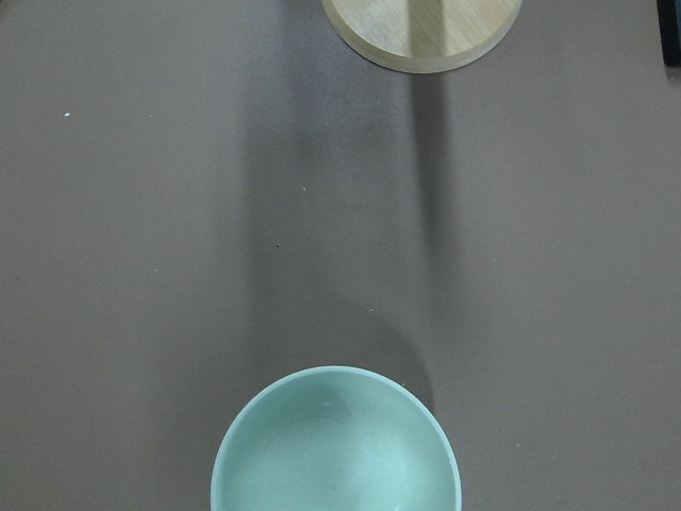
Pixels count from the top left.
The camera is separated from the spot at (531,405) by 325 millimetres.
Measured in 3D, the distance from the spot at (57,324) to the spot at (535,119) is 363 millimetres.
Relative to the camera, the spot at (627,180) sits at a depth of 343 millimetres.
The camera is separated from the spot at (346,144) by 351 millimetres.
